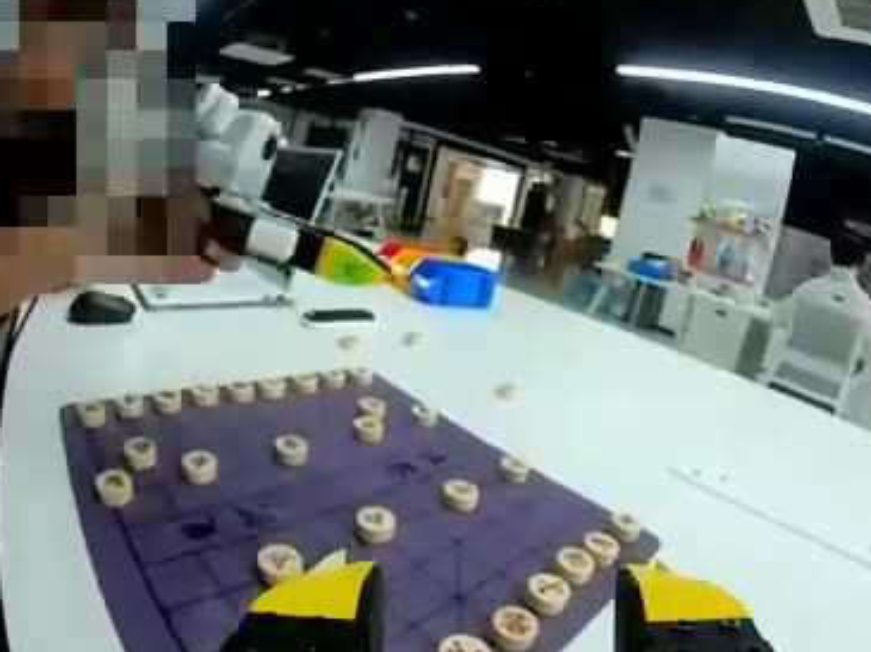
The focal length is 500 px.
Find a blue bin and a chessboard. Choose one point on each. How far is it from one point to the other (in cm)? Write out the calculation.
Blue bin: pixel (442, 283), depth ~ 101.6 cm
Chessboard: pixel (177, 552), depth ~ 23.7 cm
Offset in the image plane ~ 25.2 cm
Depth offset = 101.6 - 23.7 = 77.9 cm
Distance = sqrt(offset in the image plane**2 + depth offset**2) = sqrt(25.2**2 + 77.9**2) = 81.9 cm
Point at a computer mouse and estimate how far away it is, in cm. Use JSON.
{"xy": [91, 306], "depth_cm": 49.6}
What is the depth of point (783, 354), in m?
2.416
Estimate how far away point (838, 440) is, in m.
0.725
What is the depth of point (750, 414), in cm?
77.6
